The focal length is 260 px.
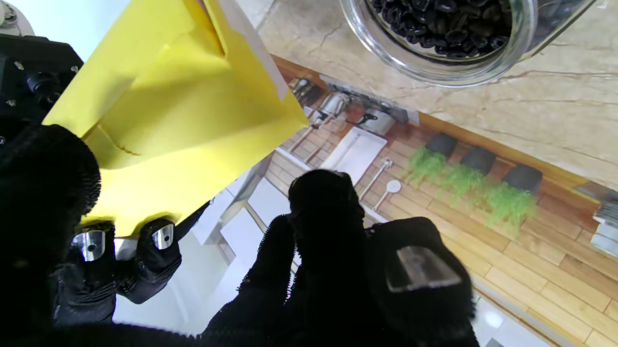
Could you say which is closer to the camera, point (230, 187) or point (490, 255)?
point (490, 255)

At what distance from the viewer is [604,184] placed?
349 mm

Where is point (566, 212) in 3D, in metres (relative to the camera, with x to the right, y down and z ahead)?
(0.463, 0.052, 0.453)

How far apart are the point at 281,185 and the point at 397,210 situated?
0.322 meters

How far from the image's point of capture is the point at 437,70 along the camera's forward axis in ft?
0.532

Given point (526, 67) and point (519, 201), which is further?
point (519, 201)

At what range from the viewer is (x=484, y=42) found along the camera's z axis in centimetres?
14.3

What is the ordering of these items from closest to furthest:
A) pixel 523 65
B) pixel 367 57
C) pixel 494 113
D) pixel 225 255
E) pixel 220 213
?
pixel 523 65, pixel 494 113, pixel 367 57, pixel 225 255, pixel 220 213

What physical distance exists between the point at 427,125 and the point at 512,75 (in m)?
0.335

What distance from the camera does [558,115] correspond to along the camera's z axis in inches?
12.00

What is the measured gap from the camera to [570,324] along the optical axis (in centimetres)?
39.3

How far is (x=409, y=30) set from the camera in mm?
161

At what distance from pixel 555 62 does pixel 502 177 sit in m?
0.318

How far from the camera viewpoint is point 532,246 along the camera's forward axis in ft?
1.479

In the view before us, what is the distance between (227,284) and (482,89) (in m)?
0.770

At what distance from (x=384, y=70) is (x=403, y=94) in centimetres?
6.2

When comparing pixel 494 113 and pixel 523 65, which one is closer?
pixel 523 65

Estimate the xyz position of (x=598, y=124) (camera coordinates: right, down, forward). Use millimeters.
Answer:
(323, -63, 280)

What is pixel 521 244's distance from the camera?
18.07 inches

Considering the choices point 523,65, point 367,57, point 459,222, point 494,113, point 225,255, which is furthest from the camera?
point 225,255

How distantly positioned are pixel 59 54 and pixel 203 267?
822mm

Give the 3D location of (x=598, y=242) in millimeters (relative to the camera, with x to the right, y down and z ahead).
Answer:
(486, 98, 420)

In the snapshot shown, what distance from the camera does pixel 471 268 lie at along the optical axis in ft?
1.559
